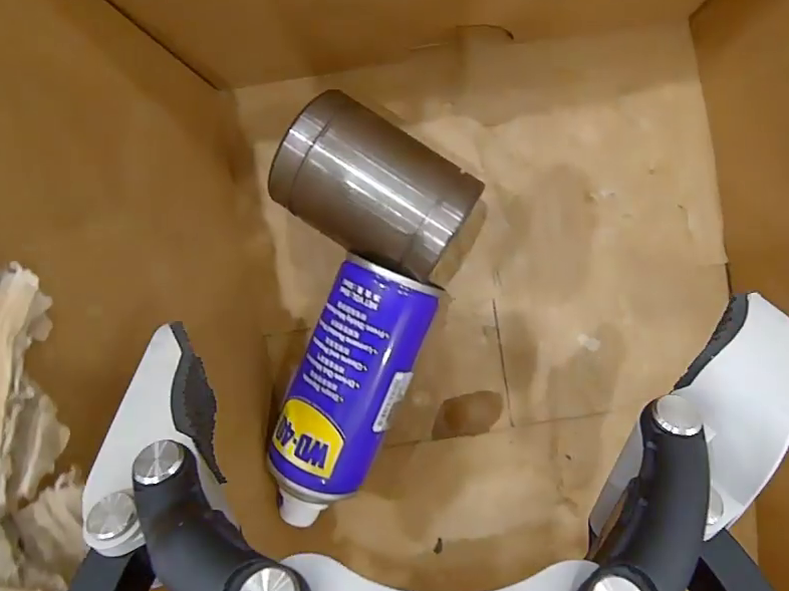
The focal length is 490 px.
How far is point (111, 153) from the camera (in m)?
0.139
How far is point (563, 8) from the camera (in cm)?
18.6
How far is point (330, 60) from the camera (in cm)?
20.7
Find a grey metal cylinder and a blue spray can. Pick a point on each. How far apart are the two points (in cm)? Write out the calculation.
Grey metal cylinder: pixel (373, 179), depth ≈ 16.9 cm
Blue spray can: pixel (352, 385), depth ≈ 17.9 cm
Gap in the image plane ≈ 7.4 cm
Depth gap = 17.9 − 16.9 = 1.0 cm
Straight-line distance = √(gap in the image plane² + depth gap²) = √(7.4² + 1.0²) = 7.5 cm
